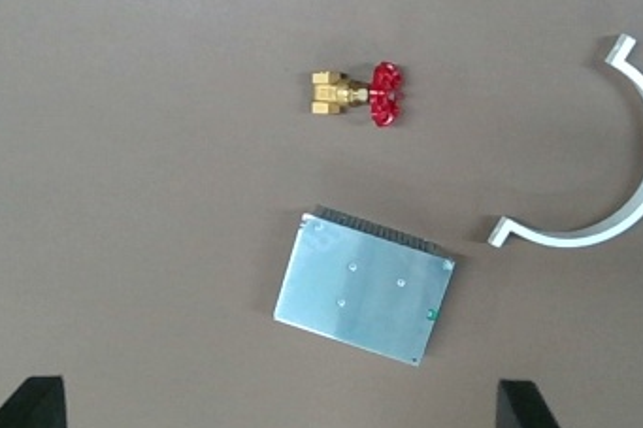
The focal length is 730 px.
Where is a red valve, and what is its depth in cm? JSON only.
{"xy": [385, 83], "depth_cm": 57.5}
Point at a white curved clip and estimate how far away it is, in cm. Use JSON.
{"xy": [625, 219], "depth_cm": 58.7}
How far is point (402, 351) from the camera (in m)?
0.613
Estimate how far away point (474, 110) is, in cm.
60.9
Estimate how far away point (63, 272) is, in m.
0.680
